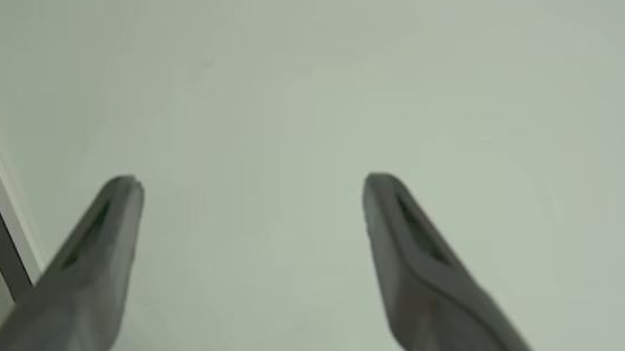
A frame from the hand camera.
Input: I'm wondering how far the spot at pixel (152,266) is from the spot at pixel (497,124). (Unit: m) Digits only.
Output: 0.500
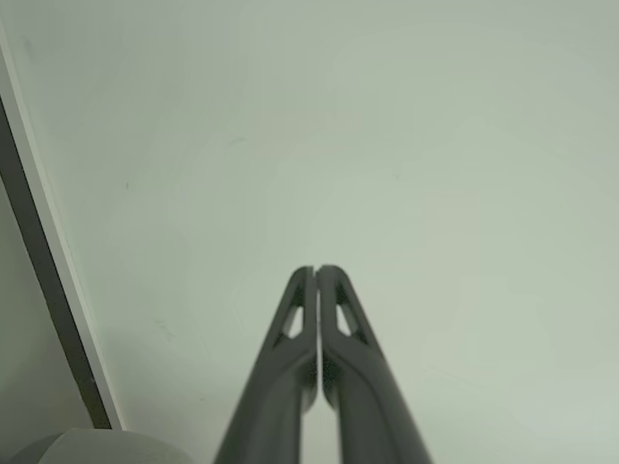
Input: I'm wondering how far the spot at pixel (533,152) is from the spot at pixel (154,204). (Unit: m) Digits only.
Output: 0.573
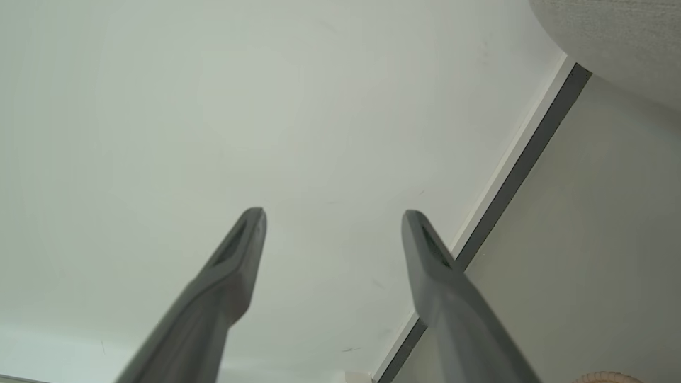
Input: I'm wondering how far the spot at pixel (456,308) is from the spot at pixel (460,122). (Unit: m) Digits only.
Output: 0.628
